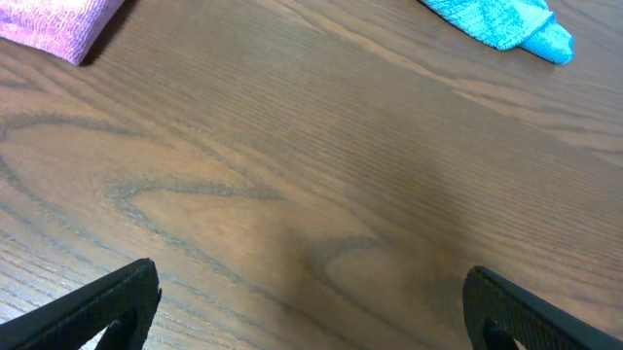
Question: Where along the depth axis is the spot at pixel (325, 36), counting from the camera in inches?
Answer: ~12.3 in

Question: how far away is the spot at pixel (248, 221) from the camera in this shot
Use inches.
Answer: ~8.6 in

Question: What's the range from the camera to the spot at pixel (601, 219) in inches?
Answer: ~11.0 in

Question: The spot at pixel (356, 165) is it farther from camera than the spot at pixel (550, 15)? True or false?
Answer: False

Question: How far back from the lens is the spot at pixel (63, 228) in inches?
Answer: ~7.6 in

